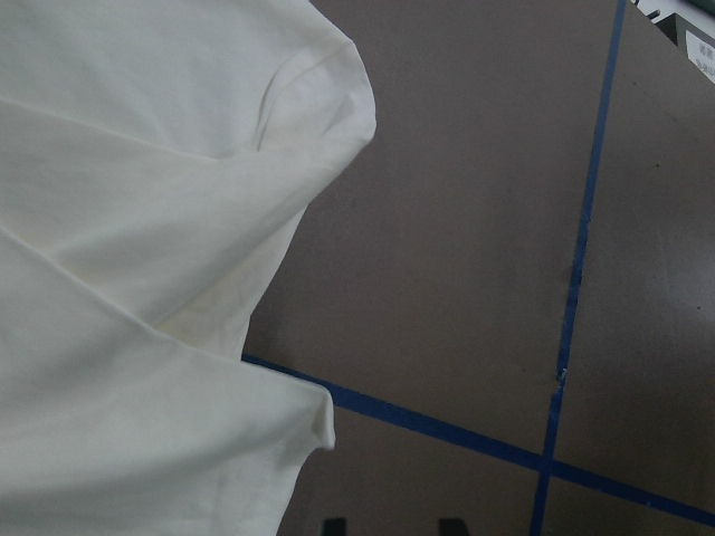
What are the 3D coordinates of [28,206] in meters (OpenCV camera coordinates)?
(-0.126, -0.025, 0.198)

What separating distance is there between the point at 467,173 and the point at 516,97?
0.082 m

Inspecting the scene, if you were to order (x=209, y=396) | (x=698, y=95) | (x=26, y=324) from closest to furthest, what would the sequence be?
1. (x=26, y=324)
2. (x=209, y=396)
3. (x=698, y=95)

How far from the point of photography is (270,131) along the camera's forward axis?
0.257 meters

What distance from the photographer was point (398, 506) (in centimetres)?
26.5

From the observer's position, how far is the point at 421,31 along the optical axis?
326mm

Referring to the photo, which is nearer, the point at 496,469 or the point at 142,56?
the point at 142,56

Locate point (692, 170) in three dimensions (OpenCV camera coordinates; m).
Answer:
(0.307, -0.093, 0.475)

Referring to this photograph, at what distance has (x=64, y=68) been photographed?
0.213m

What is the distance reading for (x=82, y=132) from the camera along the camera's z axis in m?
0.212

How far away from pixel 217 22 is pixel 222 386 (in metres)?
0.174

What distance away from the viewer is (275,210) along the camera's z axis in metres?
0.223

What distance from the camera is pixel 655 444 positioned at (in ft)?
1.268

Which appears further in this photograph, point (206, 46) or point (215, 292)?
point (206, 46)

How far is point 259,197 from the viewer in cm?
22.1

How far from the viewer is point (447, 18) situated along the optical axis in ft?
1.116

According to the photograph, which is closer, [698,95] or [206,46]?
[206,46]

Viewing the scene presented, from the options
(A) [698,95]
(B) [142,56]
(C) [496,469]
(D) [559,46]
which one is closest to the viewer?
(B) [142,56]

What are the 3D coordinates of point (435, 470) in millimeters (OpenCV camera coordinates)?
(42, 108, 281)

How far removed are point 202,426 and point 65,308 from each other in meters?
0.068

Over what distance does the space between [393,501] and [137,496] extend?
0.126 meters

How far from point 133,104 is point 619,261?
0.349 m

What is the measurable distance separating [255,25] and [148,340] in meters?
0.167
